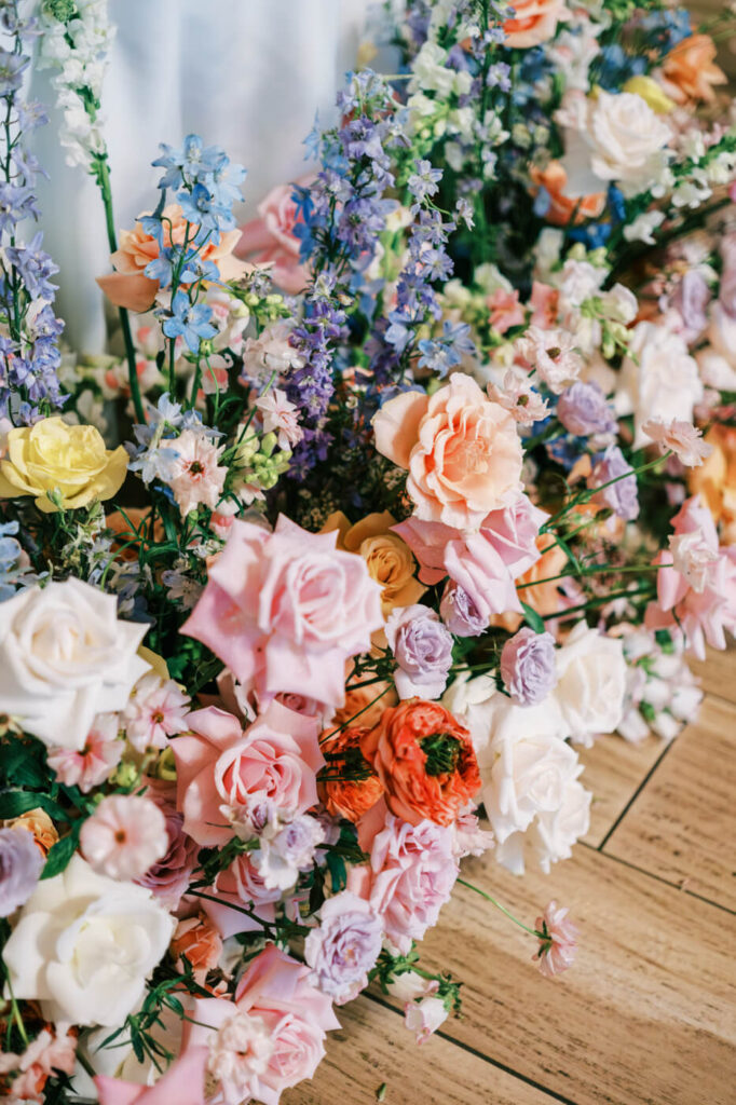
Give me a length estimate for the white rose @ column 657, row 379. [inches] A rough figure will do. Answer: approx. 4 inches
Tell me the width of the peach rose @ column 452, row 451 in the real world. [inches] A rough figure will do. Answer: approx. 3 inches
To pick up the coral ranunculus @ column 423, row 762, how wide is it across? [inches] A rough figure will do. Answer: approx. 3 inches
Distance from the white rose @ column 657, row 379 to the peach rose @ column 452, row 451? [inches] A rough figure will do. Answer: approx. 14 inches
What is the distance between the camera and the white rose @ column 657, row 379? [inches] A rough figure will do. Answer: approx. 45 inches
